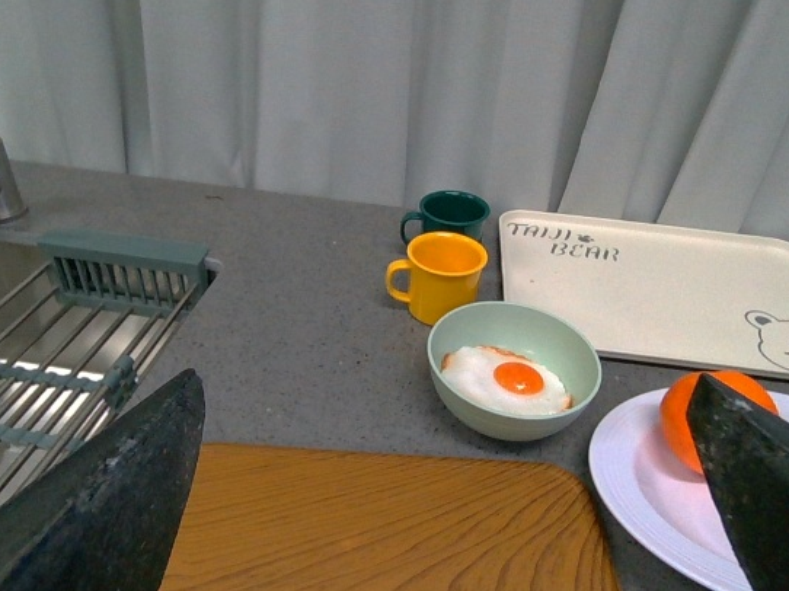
- Moving forward 9.8 centimetres along where it's aimed, does the hand stay short of the plate near (661, 502)? Format: JSON
- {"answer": true}
- what move, relative to the hand itself, reaches the wooden board near (296, 534)
Give it in centimeters. Format: JSON Count right and up and forward as positive.
- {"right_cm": -6.7, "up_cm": -24.7, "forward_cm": 15.5}
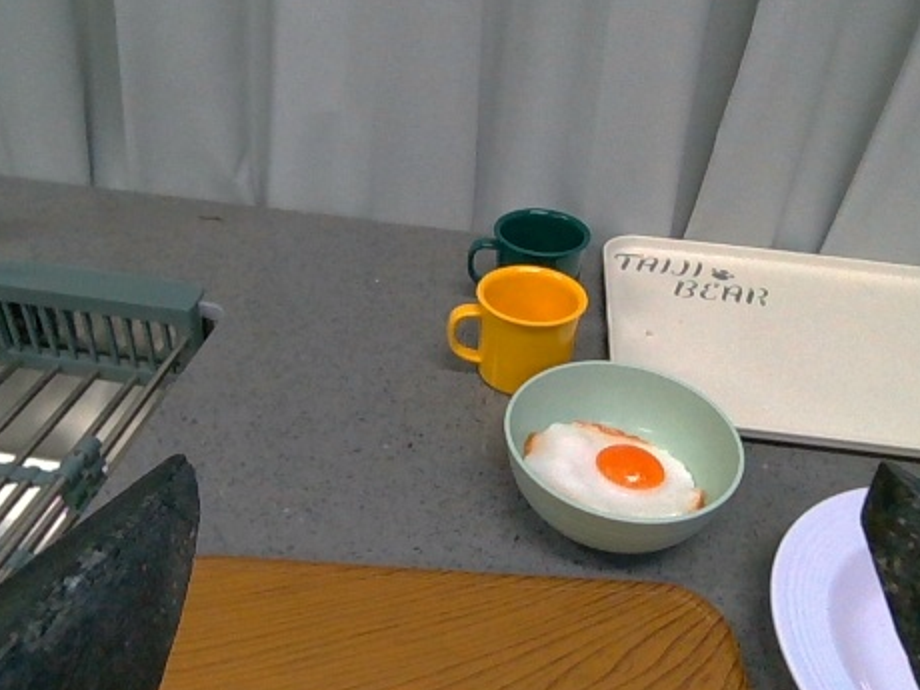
- Moving forward 10 centimetres along where it's aimed, does the hand stay short of the plate near (837, 633)? Format: JSON
- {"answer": true}
- what move, relative to the hand itself, reaches the wooden board near (325, 683)
Give it in centimeters. Format: JSON Positive means right and up and forward.
- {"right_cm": -6.7, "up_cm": -24.7, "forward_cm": 15.5}
